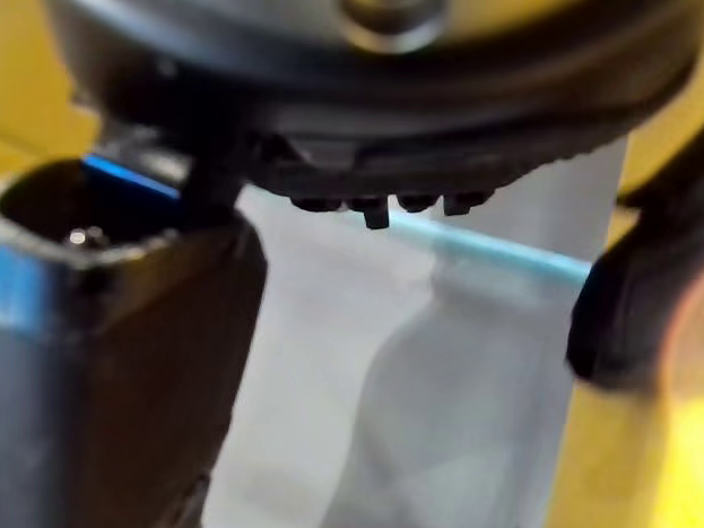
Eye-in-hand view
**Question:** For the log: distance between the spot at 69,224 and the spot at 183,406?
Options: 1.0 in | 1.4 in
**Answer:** 1.4 in

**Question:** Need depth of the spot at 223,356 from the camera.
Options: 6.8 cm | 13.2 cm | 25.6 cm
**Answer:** 6.8 cm

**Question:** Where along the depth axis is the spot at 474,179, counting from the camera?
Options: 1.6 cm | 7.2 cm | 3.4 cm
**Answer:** 7.2 cm

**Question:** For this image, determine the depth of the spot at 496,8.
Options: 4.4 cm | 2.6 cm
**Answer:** 4.4 cm

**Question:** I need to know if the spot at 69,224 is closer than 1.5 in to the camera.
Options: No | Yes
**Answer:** No

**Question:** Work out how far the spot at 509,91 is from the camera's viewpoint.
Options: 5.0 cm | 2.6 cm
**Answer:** 5.0 cm

